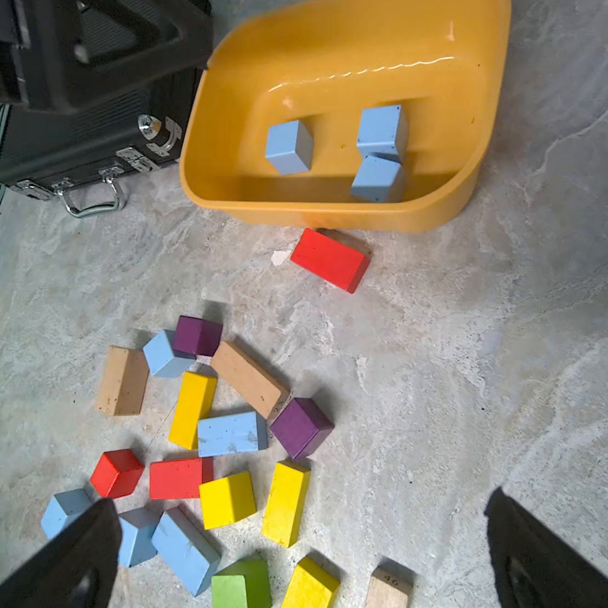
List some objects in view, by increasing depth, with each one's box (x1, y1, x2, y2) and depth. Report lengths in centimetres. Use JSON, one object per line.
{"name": "purple wooden cube", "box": [271, 398, 333, 459], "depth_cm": 26.1}
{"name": "yellow wooden block", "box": [262, 461, 310, 548], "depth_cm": 27.1}
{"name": "light blue block", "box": [351, 156, 406, 203], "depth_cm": 27.3}
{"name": "yellow wooden block", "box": [200, 471, 256, 530], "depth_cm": 27.5}
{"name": "light blue block", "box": [357, 105, 408, 163], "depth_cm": 27.9}
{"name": "red wooden block", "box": [291, 229, 370, 293], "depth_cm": 28.8}
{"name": "light blue block", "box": [197, 411, 267, 458], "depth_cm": 29.5}
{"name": "light blue block", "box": [152, 507, 221, 596], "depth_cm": 29.6}
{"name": "light blue block", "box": [118, 508, 160, 568], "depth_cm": 30.9}
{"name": "red wooden block", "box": [150, 458, 214, 500], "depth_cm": 31.4}
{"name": "light blue block", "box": [265, 120, 314, 175], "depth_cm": 31.8}
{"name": "purple wooden cube", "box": [173, 316, 223, 356], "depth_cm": 32.3}
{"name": "red wooden block", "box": [90, 450, 144, 498], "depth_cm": 32.6}
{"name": "yellow wooden block", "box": [169, 372, 217, 451], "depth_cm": 32.6}
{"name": "light blue block", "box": [143, 330, 196, 378], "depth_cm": 33.0}
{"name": "natural wood block", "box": [97, 346, 149, 416], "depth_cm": 34.9}

